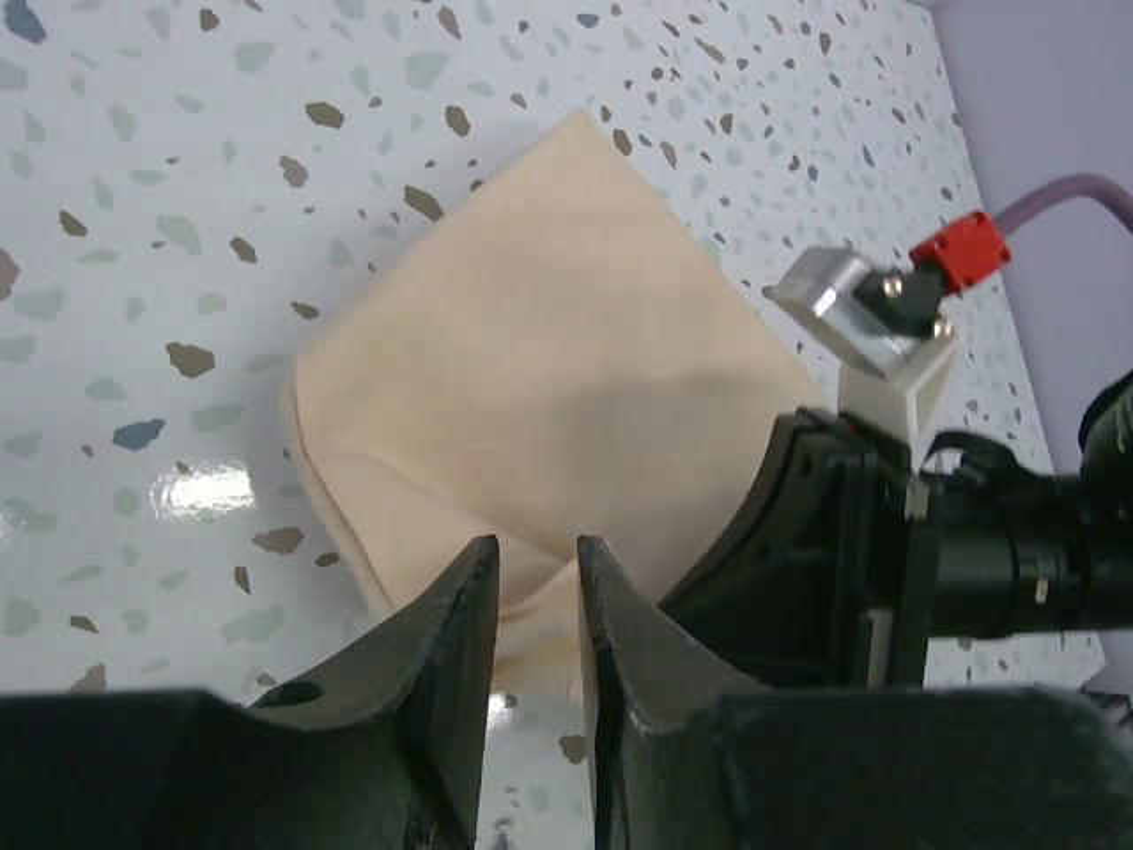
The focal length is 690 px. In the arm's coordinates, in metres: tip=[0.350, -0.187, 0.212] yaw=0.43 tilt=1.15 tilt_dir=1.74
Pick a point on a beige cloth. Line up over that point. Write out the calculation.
Beige cloth: at (556, 376)
Spot straight below the gripper: (376, 567)
Error right in the image ≈ 0.079 m
Error up in the image ≈ 0.091 m
Image right, in the arm's axes = (cos(yaw), sin(yaw)) = (cos(0.43), sin(0.43)) = (0.909, 0.417)
Image up, in the arm's axes = (-sin(yaw), cos(yaw)) = (-0.417, 0.909)
Move = error right * image right + error up * image up = 0.079 * (0.909, 0.417) + 0.091 * (-0.417, 0.909) = (0.034, 0.116) m
Goal = tip + move = (0.350, -0.187) + (0.034, 0.116) = (0.384, -0.071) m
Length of the move = sqrt(0.034^2 + 0.116^2) = 0.121 m
Lined up before the move (within 0.02 m)? 0.121 >= 0.02, so no
